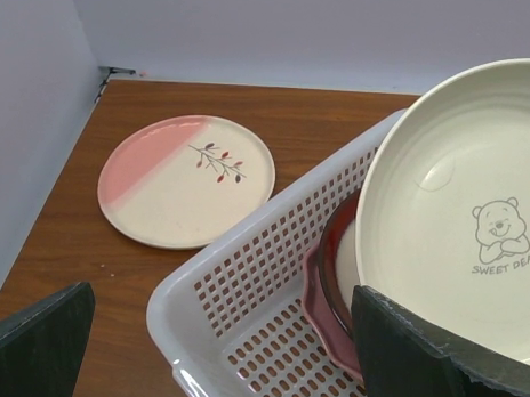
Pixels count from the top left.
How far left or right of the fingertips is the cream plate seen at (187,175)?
57 mm left

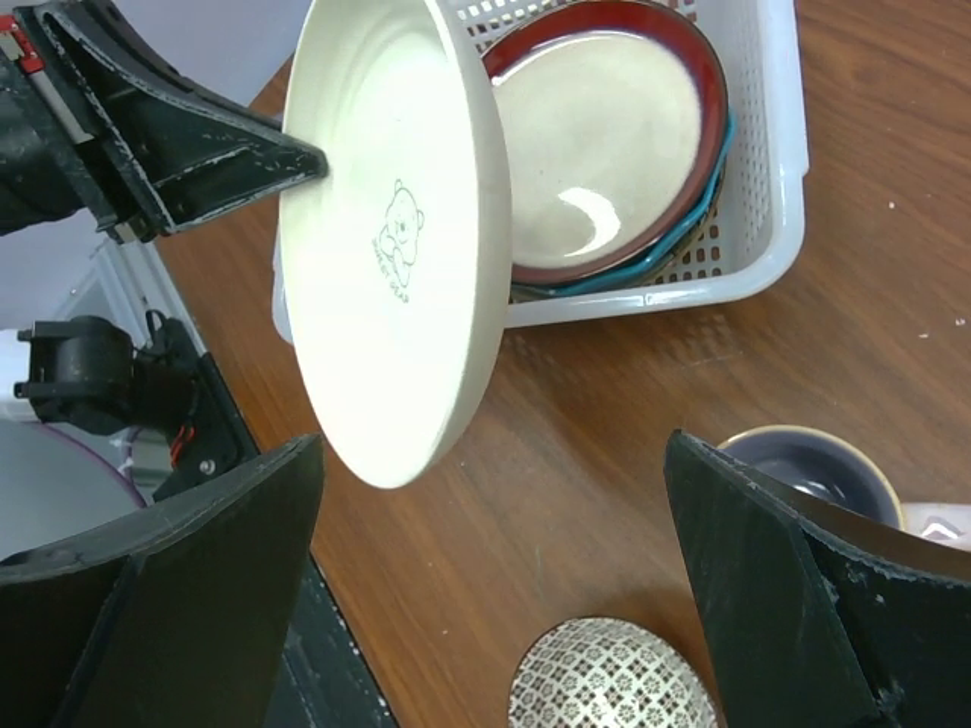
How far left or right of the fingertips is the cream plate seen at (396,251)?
41 mm left

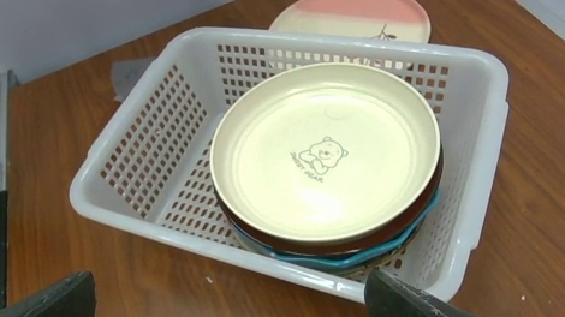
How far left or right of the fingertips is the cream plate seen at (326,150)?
86 mm right

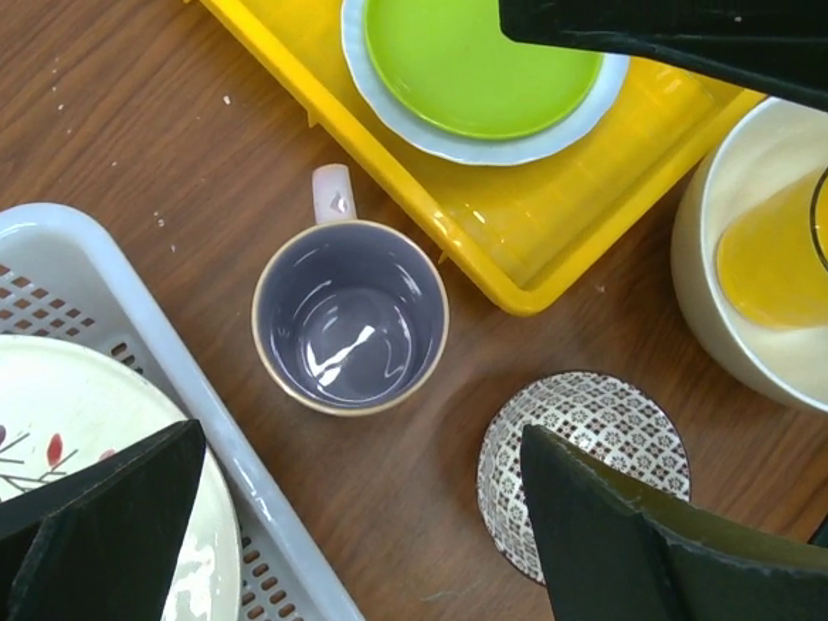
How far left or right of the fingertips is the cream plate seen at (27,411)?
150 mm left

